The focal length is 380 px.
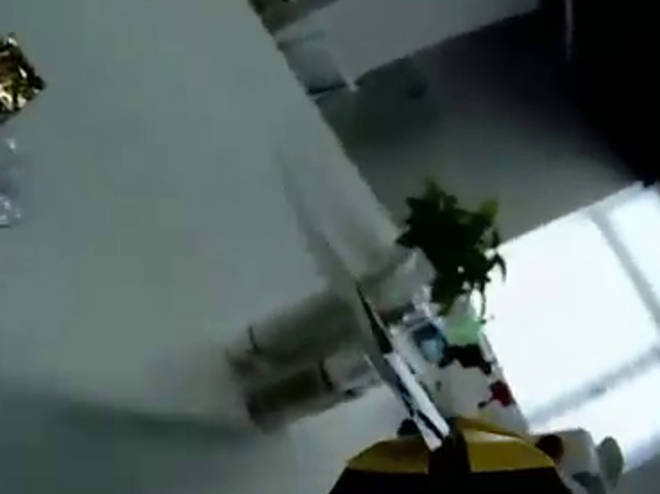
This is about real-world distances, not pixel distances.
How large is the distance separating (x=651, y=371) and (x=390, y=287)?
92.29 inches

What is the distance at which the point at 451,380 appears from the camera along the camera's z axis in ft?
2.570

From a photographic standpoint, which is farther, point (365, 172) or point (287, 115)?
point (365, 172)

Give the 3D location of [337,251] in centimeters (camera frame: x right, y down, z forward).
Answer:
(1.4, 0.9, 74.0)

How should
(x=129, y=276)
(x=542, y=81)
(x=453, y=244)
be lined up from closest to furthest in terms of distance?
(x=129, y=276), (x=453, y=244), (x=542, y=81)

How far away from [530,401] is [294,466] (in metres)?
2.114

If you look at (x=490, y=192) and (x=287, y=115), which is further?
(x=490, y=192)

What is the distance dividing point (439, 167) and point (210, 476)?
2814 millimetres

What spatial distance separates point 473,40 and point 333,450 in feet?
12.772

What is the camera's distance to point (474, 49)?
3.150 meters

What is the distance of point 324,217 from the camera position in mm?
789

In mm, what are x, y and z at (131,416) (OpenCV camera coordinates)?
(-130, 96, 194)

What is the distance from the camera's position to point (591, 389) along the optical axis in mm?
1727

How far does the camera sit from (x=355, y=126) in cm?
327.0

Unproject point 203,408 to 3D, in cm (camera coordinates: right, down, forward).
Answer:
(-10.1, 11.4, 25.3)

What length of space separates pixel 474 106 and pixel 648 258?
185.1cm

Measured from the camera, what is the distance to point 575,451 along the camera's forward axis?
0.189 metres

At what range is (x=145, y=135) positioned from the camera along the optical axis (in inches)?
12.89

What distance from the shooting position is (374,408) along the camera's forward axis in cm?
54.1

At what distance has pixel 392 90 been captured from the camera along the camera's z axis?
326.1 centimetres

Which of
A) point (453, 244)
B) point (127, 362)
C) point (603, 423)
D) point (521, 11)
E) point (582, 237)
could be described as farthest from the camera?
point (521, 11)

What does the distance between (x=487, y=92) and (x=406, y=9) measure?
1054 mm
